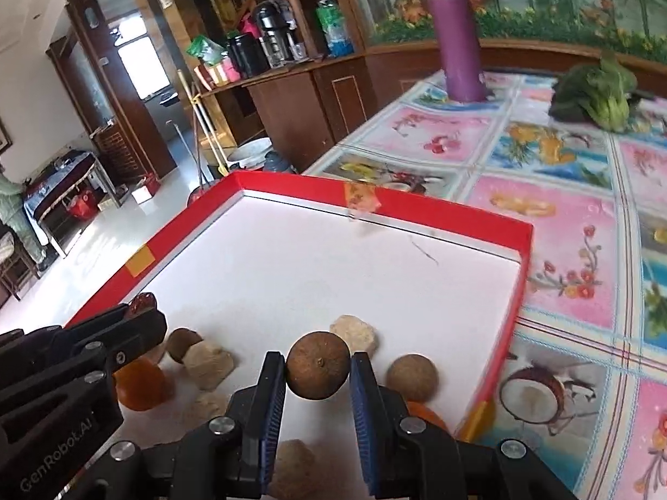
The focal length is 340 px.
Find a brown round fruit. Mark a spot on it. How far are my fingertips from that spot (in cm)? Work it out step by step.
Where the fingertips would meet: pixel (319, 366), depth ~ 12.9 cm
Brown round fruit: pixel (319, 359), depth ~ 11.4 cm
Ahead = object depth - fingertip depth = 11.4 - 12.9 = -1.5 cm
Right of the fingertips ~ 0.0 cm
Down from the fingertips ~ -0.7 cm
Distance = sqrt(ahead**2 + right**2 + down**2) = sqrt((-1.5)**2 + 0.0**2 + (-0.7)**2) = 1.7 cm
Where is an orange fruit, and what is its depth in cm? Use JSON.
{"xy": [141, 383], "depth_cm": 15.6}
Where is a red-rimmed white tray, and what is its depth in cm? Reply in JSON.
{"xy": [267, 256], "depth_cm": 24.1}
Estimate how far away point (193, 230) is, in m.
0.28
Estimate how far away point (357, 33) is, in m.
1.13
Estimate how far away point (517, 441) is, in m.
0.07
